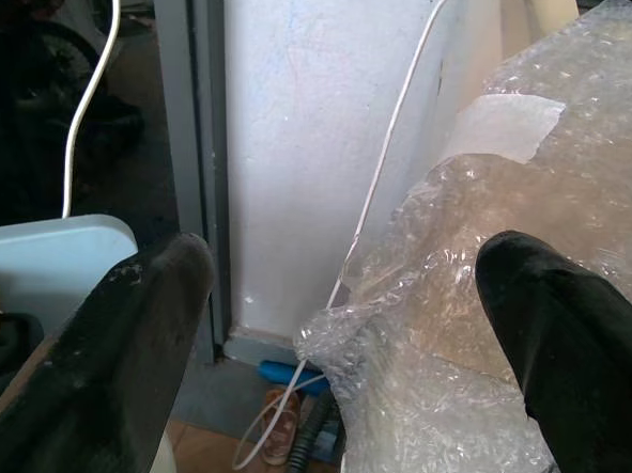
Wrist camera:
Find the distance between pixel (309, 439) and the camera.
33.5 inches
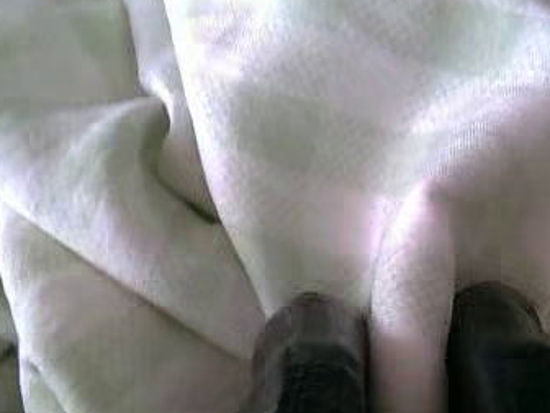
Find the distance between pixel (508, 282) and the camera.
3.5 inches
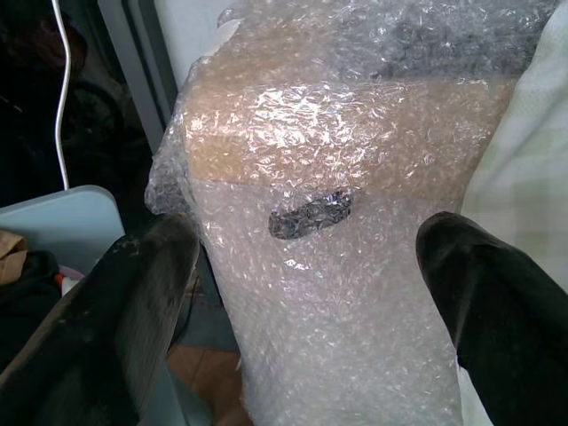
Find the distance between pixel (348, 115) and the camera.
6.7 inches
